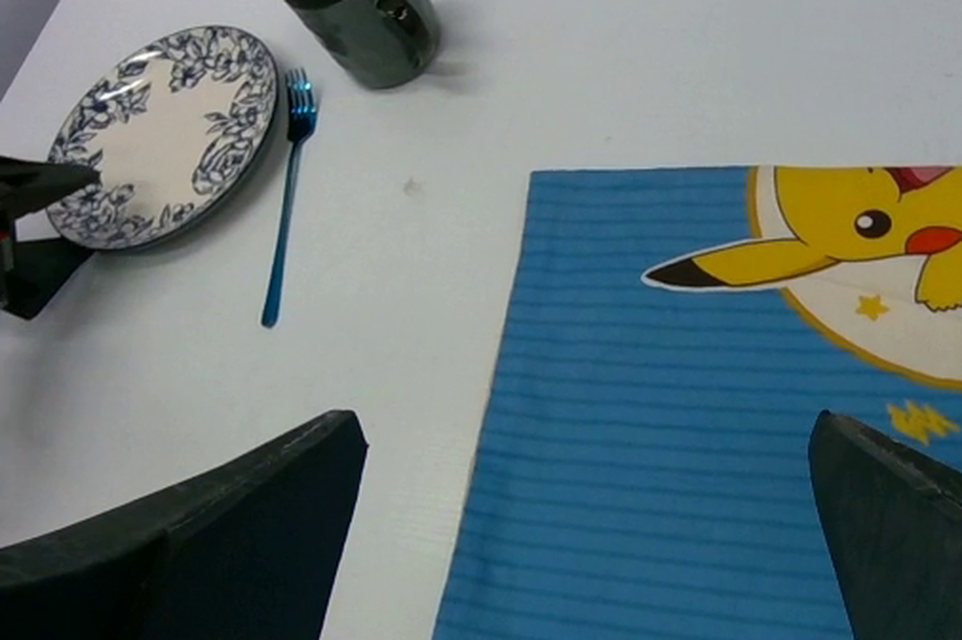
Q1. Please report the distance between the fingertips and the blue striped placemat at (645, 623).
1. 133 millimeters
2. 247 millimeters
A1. 2.

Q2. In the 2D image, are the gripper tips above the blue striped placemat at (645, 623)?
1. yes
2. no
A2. 1.

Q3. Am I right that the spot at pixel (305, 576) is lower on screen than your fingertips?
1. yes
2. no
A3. 1.

